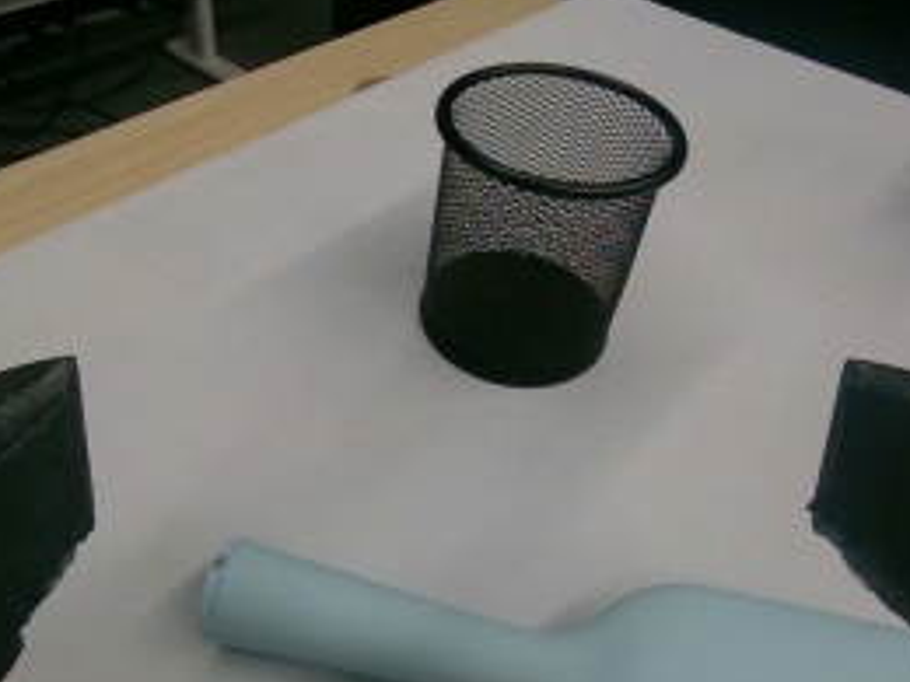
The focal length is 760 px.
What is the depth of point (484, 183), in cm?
25.6
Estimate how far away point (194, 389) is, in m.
0.300
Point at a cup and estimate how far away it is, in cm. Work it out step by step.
Position in the image: (568, 148)
Edges: (541, 381), (565, 67)
Size in the image = √((565 − 541)² + (381 − 67)²) = 315 px
Physical size ≈ 12.6 cm
Depth = focal length × physical size / size in the image = 760 × 12.6 / 315 = 30.4 cm
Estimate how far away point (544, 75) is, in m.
0.300
